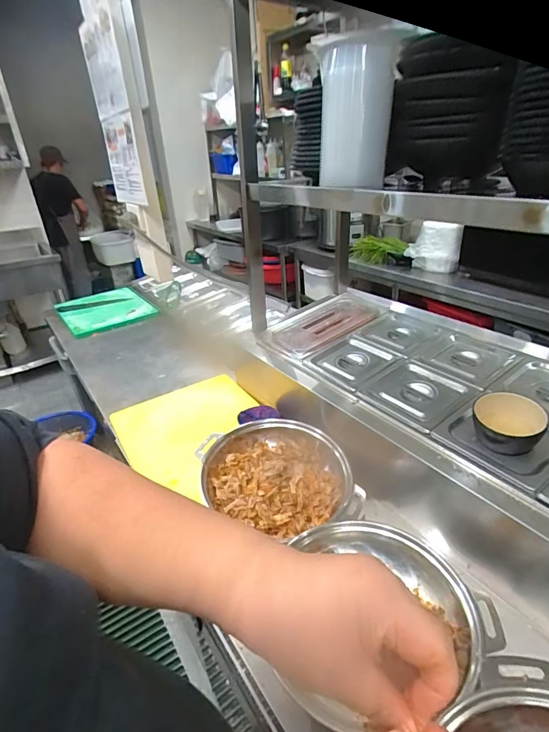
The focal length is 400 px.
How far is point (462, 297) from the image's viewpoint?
2.226m

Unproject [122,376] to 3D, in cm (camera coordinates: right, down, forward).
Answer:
(-51.1, 3.6, 135.0)

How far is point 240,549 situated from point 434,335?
33.50 inches

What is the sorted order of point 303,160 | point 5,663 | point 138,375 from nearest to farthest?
point 5,663 < point 303,160 < point 138,375

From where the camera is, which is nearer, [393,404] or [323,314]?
[393,404]

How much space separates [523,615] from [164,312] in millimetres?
1645

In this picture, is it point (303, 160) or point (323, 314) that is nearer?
point (303, 160)

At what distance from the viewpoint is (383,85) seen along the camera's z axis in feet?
2.291

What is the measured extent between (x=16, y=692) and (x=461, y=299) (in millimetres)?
2410

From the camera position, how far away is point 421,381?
834 millimetres

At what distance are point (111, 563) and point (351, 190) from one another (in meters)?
0.679

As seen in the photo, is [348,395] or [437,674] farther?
[348,395]

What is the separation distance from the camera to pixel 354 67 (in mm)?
658

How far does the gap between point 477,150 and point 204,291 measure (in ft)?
4.573

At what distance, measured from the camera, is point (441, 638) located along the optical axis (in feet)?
0.749

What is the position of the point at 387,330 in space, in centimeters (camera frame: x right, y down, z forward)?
(29.5, -9.2, 105.3)

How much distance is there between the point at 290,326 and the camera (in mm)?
1146

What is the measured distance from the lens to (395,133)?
2.416 ft

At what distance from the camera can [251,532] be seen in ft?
0.982

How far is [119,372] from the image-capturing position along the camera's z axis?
4.550ft

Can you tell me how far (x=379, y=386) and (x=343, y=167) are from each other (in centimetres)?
43.4

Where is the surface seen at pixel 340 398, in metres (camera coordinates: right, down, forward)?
(0.142, 0.069, 0.865)

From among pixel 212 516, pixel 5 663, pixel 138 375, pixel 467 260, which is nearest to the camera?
pixel 5 663
